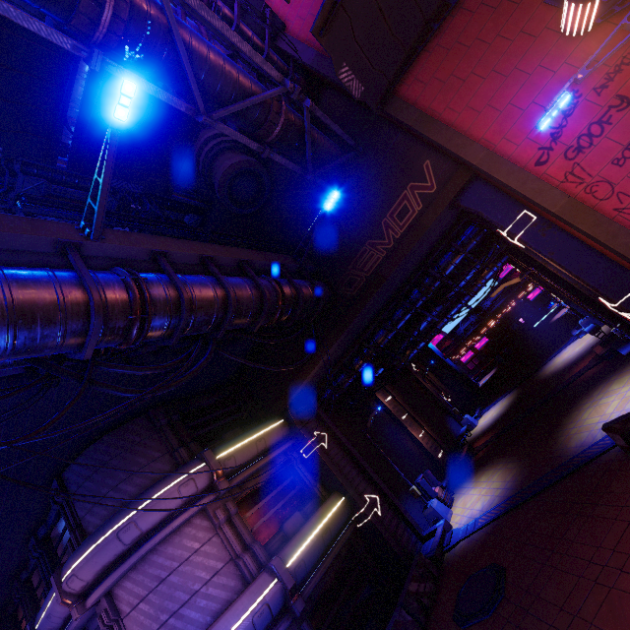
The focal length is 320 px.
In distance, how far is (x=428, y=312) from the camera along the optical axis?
55.3ft

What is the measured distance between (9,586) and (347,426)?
20636 millimetres

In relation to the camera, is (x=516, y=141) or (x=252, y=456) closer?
(x=516, y=141)

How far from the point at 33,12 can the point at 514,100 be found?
11.7 m

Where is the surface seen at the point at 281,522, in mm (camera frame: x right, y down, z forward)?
(-1476, 9004, 13688)

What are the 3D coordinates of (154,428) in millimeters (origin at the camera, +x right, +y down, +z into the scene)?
(-6874, 4856, 13453)

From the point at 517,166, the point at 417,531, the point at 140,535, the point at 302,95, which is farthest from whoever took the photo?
the point at 417,531

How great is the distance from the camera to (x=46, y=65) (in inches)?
367

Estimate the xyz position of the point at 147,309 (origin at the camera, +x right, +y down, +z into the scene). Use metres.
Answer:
(-3.80, -0.12, 7.13)

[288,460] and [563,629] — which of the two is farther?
[288,460]

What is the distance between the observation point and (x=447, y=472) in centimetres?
1933

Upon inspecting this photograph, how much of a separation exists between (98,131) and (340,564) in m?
19.6

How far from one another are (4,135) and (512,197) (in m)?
16.4

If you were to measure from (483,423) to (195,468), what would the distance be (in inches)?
890

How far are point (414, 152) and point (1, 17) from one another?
12.7m

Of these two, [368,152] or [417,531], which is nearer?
[368,152]

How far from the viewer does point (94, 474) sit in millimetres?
12164

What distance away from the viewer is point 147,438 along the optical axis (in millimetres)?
13102

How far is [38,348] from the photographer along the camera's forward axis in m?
5.80

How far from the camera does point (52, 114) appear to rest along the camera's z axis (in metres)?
10.2

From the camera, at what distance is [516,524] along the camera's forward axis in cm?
1113

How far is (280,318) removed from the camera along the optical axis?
37.7 feet

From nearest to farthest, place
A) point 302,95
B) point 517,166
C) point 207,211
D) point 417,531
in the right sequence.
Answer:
1. point 517,166
2. point 302,95
3. point 417,531
4. point 207,211
